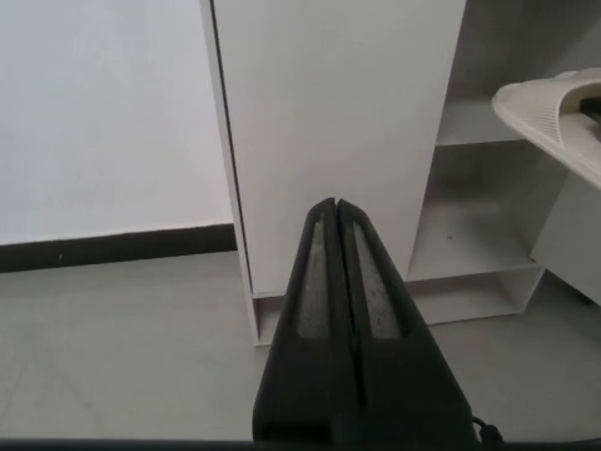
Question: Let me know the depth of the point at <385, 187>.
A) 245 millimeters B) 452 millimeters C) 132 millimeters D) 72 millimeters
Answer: B)

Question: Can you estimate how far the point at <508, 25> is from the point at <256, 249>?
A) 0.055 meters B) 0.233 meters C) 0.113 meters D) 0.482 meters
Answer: D)

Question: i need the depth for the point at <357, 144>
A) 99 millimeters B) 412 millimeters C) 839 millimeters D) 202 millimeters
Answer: B)

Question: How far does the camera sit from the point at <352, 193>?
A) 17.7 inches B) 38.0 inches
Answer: A)

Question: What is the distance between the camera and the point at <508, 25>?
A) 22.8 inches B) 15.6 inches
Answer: A)

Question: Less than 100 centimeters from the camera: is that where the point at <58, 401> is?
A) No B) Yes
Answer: B)

